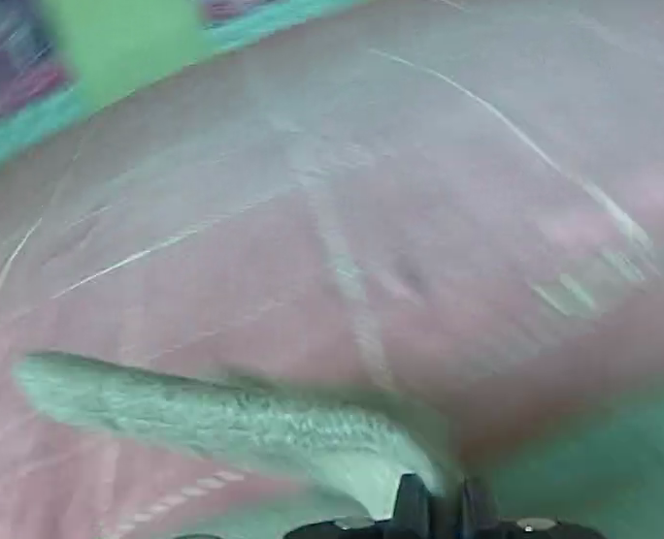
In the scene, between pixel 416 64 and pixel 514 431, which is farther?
pixel 416 64

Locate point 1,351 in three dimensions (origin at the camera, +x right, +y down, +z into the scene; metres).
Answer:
(-0.254, 0.057, 0.512)

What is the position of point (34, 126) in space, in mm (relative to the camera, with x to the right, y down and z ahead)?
(-810, -390, 1831)

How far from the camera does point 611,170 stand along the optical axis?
0.399 metres

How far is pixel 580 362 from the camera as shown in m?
0.272

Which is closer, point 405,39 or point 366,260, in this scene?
point 366,260

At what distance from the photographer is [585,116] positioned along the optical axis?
47.3cm

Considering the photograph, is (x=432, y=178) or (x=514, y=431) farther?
(x=432, y=178)

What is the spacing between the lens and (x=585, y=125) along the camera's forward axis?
0.461 meters

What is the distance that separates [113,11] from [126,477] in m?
1.698

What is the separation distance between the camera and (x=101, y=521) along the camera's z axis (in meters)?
0.303

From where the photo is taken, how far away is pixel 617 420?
227mm

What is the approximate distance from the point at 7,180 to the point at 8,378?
27.77 inches

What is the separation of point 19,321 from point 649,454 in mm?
485

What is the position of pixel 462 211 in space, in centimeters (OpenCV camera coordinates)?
(7.5, -3.4, 41.9)

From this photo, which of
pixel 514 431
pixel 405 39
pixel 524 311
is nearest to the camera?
pixel 514 431

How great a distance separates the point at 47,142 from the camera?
1216 mm

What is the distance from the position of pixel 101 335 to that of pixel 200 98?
23.79 inches

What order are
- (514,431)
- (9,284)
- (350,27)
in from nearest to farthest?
1. (514,431)
2. (9,284)
3. (350,27)

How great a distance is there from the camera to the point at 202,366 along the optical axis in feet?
1.253

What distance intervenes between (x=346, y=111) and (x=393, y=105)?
0.176ft

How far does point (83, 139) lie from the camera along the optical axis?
1.088 m

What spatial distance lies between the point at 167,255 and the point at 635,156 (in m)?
0.333
